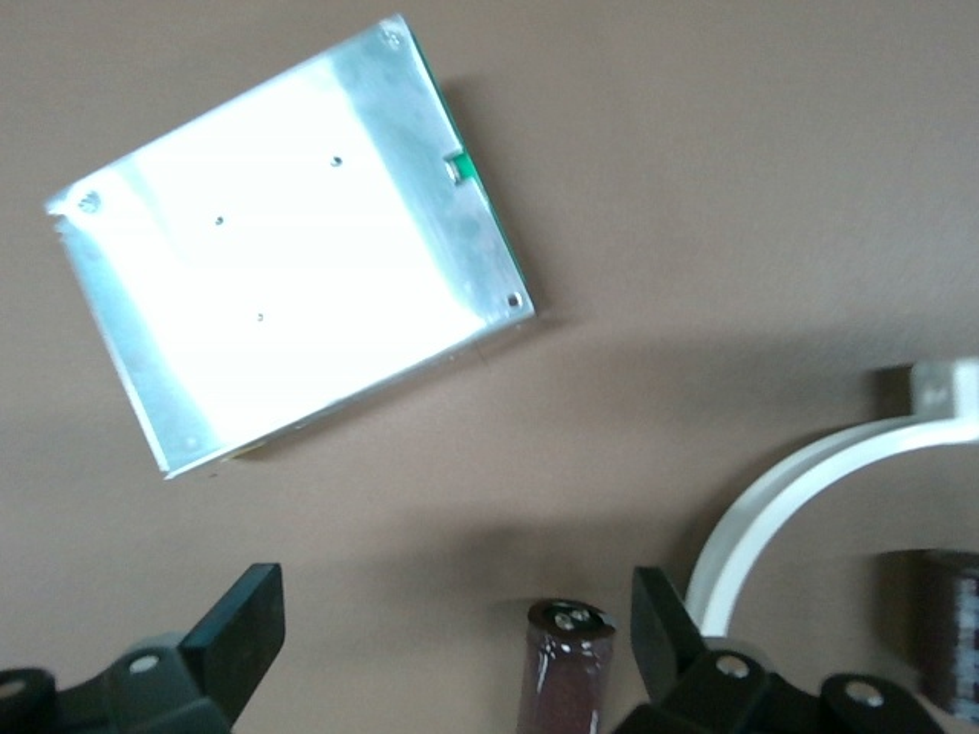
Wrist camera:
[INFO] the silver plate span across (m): 0.130
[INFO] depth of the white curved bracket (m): 0.185
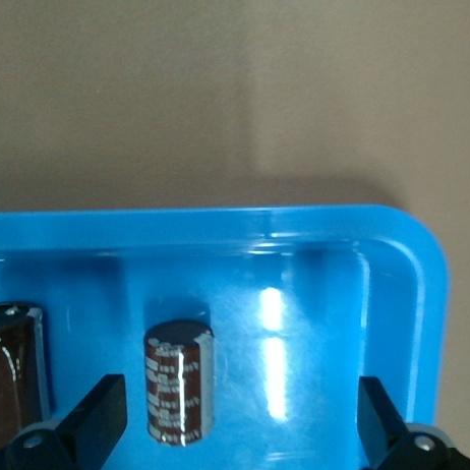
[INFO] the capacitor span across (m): 0.028
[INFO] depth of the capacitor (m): 0.162
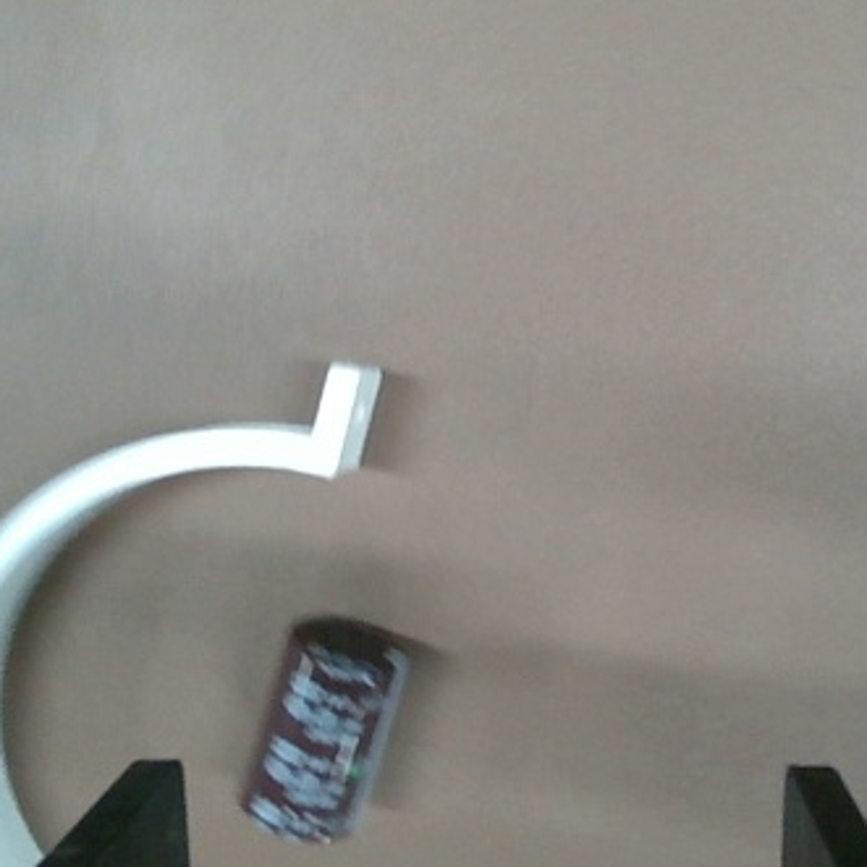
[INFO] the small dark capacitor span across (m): 0.030
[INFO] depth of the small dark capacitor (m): 0.241
